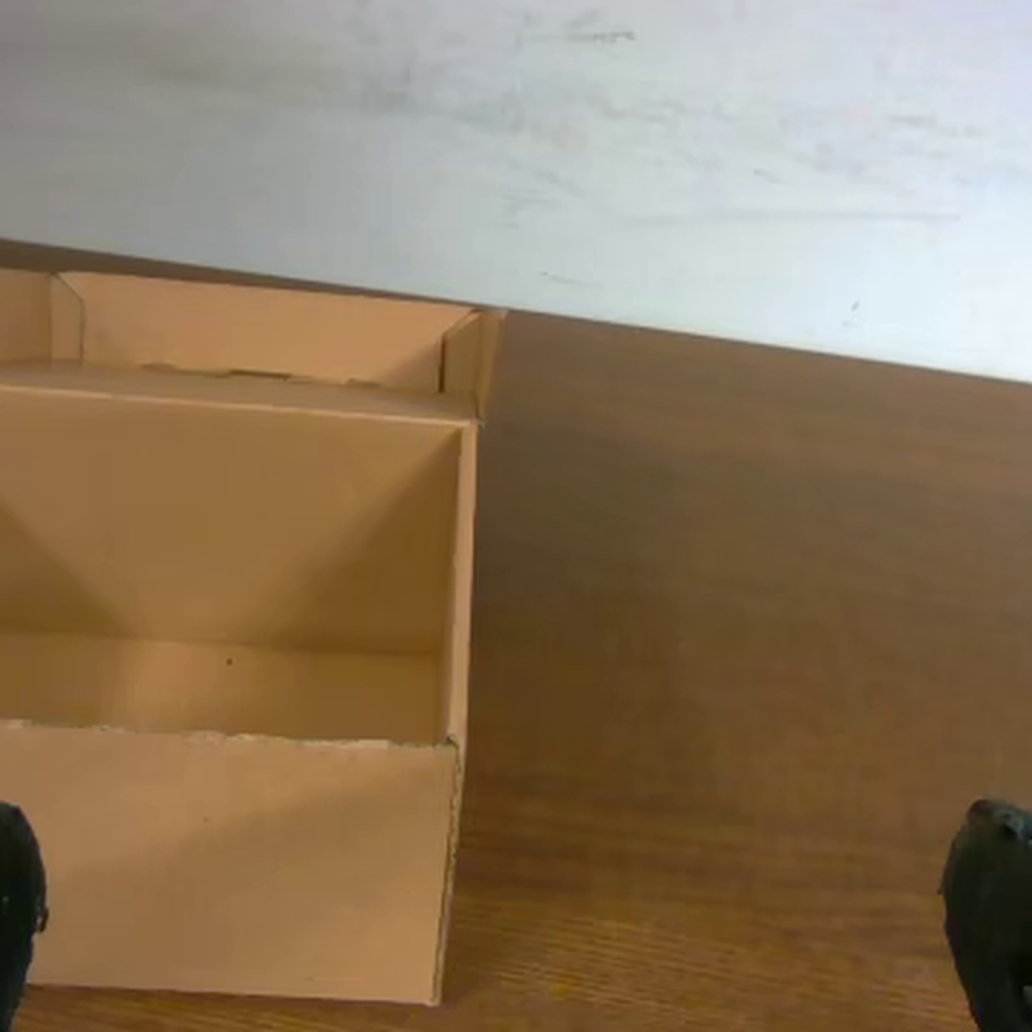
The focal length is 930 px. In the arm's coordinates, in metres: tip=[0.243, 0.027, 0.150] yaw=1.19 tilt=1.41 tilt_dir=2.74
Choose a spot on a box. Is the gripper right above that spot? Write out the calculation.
Box: pixel (73, 589)
Spot straight below the gripper: below the picture
Error right in the picture ≈ -0.139 m
Error up in the picture ≈ 0.194 m
Picture right, in the arm's axes = (cos(yaw), sin(yaw)) = (cos(1.19), sin(1.19)) = (0.372, 0.928)
Picture up, in the arm's axes = (-sin(yaw), cos(yaw)) = (-0.928, 0.372)
Move = error right · picture right + error up · picture up = -0.139 · (0.372, 0.928) + 0.194 · (-0.928, 0.372) = (-0.232, -0.057) m
Goal = tip + move = (0.243, 0.027) + (-0.232, -0.057) = (0.011, -0.030) m
Distance to move = √((-0.232)² + (-0.057)²) = 0.239 m
Lined up (within 0.02 m)? 0.239 ≥ 0.02, so no
